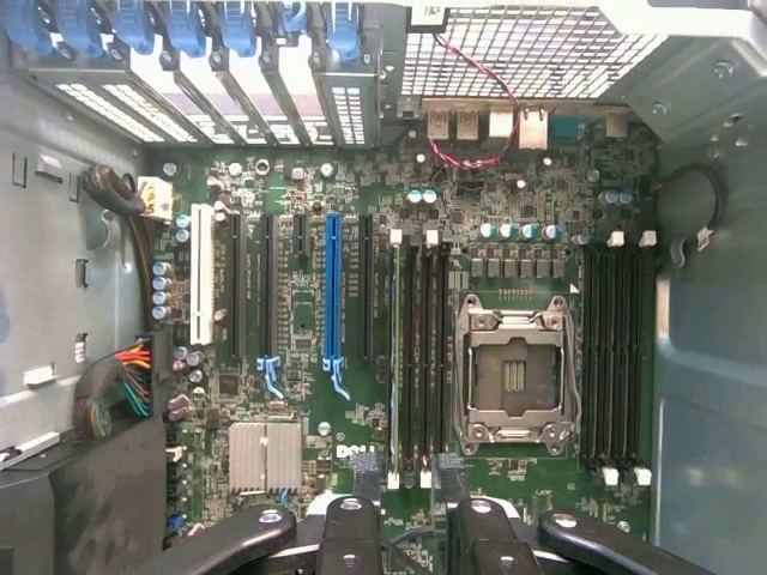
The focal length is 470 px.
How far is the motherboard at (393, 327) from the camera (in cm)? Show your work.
Real size ≈ 31.3 cm
Opposite edges: (169, 327), (652, 328)
Size in the image = √((652 - 169)² + (328 - 327)²) = 483 px
Distance from the camera = focal length · real size / size in the image = 470 · 31.3 / 483 = 30.5 cm
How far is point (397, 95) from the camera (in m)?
0.264
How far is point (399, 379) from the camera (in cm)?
30.2
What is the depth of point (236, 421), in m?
0.305
